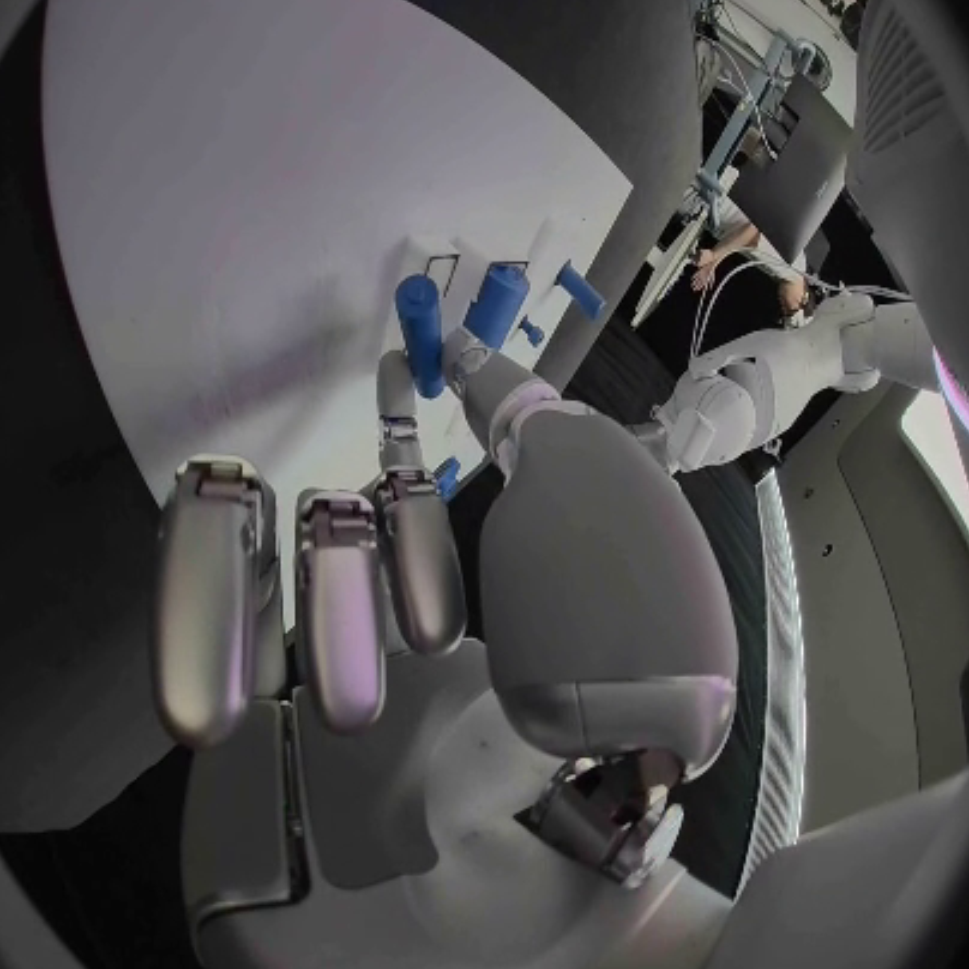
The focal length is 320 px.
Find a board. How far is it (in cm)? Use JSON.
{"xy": [253, 197], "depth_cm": 6.5}
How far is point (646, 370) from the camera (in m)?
1.96
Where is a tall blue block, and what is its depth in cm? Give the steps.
Position in the image: (492, 308)
Endpoints: (481, 293), (520, 312)
Size in pixels = √((520 − 481)² + (312 − 293)²) = 43 px
Actual size ≈ 2.2 cm
Depth = focal length × actual size / size in pixels = 320 × 2.2 / 43 = 16.4 cm
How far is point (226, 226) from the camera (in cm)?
6.4
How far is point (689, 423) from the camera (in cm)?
29.5
